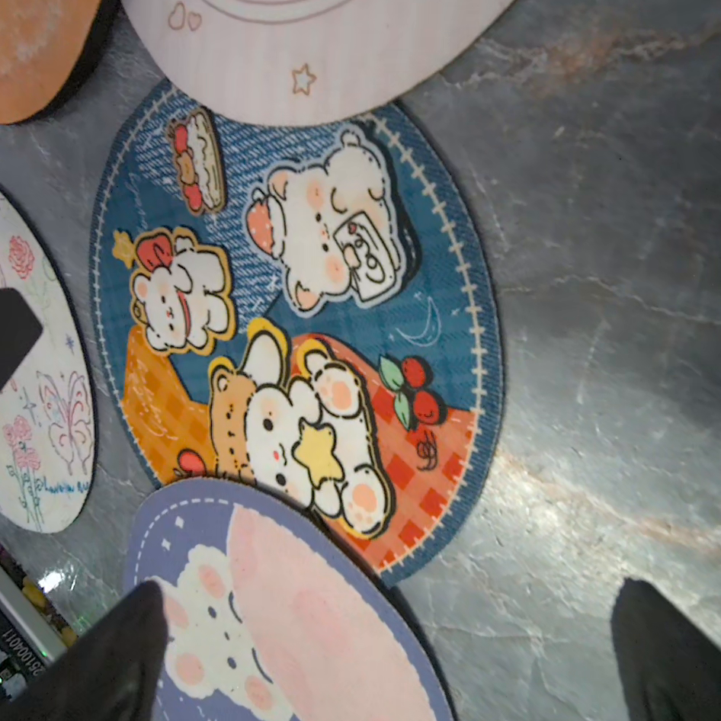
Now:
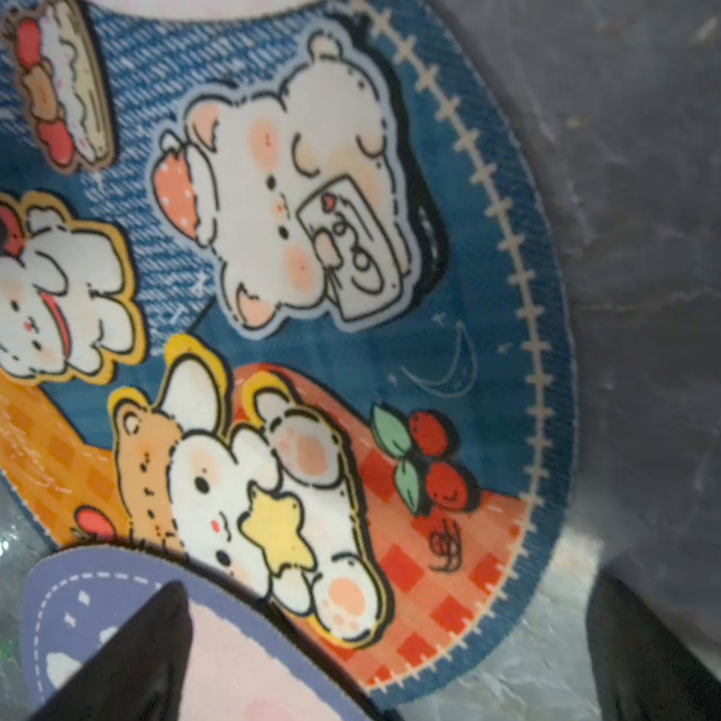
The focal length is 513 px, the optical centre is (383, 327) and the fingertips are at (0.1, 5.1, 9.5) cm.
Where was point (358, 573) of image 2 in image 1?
[372, 478]
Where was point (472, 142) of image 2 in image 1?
[432, 190]
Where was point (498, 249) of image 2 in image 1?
[449, 251]
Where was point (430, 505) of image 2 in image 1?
[416, 422]
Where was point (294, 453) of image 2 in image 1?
[330, 394]
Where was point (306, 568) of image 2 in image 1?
[337, 480]
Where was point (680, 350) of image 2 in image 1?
[561, 313]
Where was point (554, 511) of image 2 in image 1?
[491, 418]
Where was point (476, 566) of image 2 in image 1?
[446, 463]
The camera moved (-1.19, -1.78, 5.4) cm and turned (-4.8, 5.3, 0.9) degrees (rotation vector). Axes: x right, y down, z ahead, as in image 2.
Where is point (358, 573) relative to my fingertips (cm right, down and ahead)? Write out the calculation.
In image 1: (372, 478)
Lens distortion: small
Corrected for the turn = (372, 478) rotated by (4.8, -5.3, -0.9) degrees = (327, 434)
Disparity in y = 434 - 573 = -139 px
Pixels from centre = 434 - 327 = 107 px
Depth = (focal length * move down - pixels from centre * move ahead) / disparity = (513 * (-1.78) - 107 * 5.4) / (-139) = (-913.14 - 577.8) / (-139) = -1490.94 / (-139) = 10.7 cm
Right of the camera ≈ -0.5 cm
Down from the camera ≈ 4.8 cm
From the fingertips = (right, down, depth) - fingertips = (-0.5, 4.8, 10.7) - (0.1, 5.1, 9.5) = (-0.6, -0.3, 1.2) cm
Between the fingers? maybe
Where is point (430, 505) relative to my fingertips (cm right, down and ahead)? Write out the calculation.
In image 1: (416, 422)
Lens distortion: small
Corrected for the turn = (416, 422) rotated by (4.8, -5.3, -0.9) degrees = (369, 378)
Disparity in y = 378 - 505 = -127 px
Pixels from centre = 378 - 327 = 51 px
Depth = (focal length * move down - pixels from centre * move ahead) / disparity = (513 * (-1.78) - 51 * 5.4) / (-127) = (-913.14 - 275.4) / (-127) = -1188.54 / (-127) = 9.4 cm
Right of the camera ≈ 0.9 cm
Down from the camera ≈ 3.0 cm
From the fingertips = (right, down, depth) - fingertips = (0.9, 3.0, 9.4) - (0.1, 5.1, 9.5) = (0.8, -2.1, -0.1) cm
Between the fingers? no
